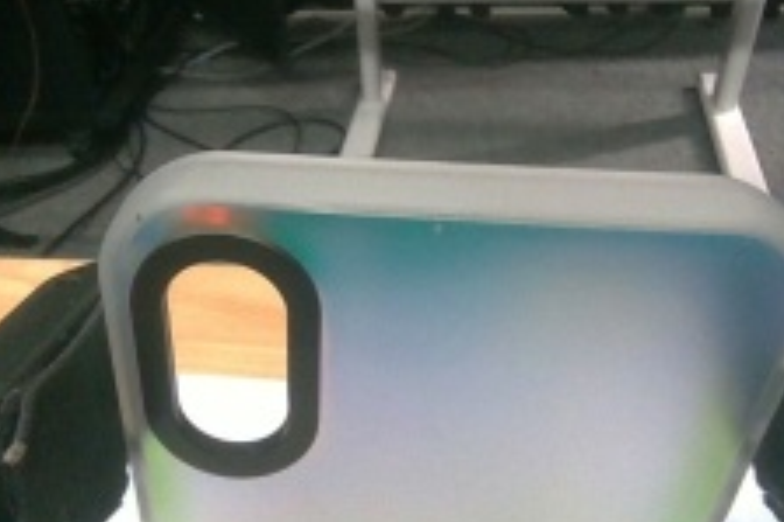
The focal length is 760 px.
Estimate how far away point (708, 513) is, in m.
0.08
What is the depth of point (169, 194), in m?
0.07
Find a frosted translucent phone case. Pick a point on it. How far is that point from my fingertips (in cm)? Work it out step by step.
Where the fingertips would meet: at (415, 305), depth ≈ 11.2 cm
Frosted translucent phone case: at (491, 369), depth ≈ 7.2 cm
Ahead = object depth − fingertip depth = 7.2 − 11.2 = -4.0 cm
Right of the fingertips ≈ 0.4 cm
Down from the fingertips ≈ 0.4 cm
Straight-line distance = √(ahead² + right² + down²) = √((-4.0)² + 0.4² + 0.4²) = 4.0 cm
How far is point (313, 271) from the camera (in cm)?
6.8
